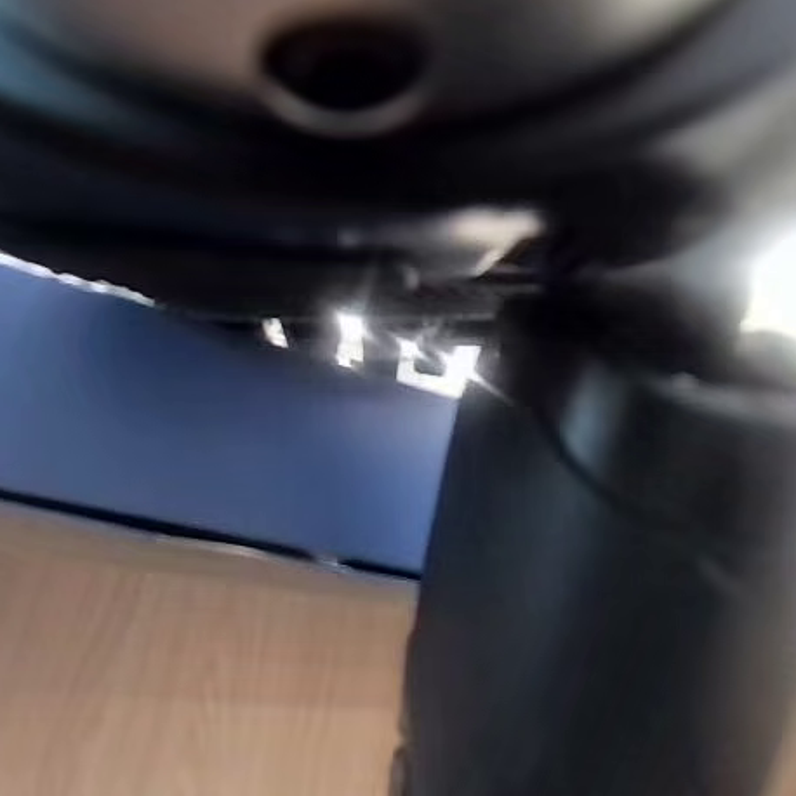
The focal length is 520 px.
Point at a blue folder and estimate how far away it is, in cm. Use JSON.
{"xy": [40, 414], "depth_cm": 5.8}
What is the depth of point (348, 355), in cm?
7.6
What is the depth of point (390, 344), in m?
0.073
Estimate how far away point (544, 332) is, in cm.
5.0
